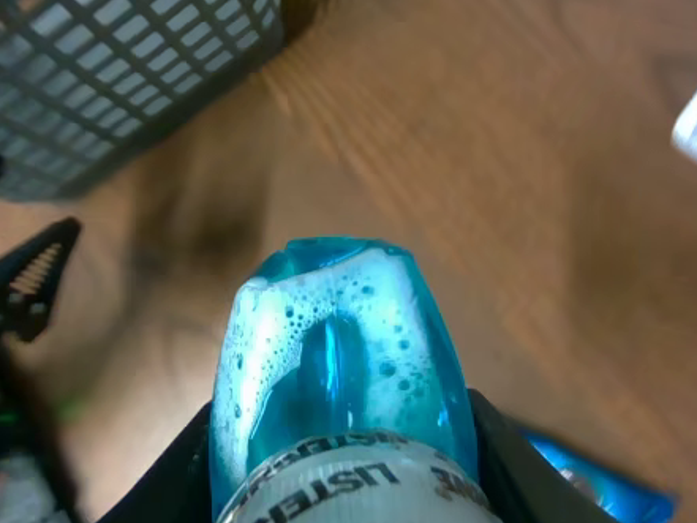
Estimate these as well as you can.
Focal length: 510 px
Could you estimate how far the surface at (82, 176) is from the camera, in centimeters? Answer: 49.6
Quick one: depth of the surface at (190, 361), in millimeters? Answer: 462
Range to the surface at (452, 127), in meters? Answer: 0.454
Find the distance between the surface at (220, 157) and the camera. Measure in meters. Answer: 0.505
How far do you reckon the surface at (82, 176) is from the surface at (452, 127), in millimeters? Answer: 358
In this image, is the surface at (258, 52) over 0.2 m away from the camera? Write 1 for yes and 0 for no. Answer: 1
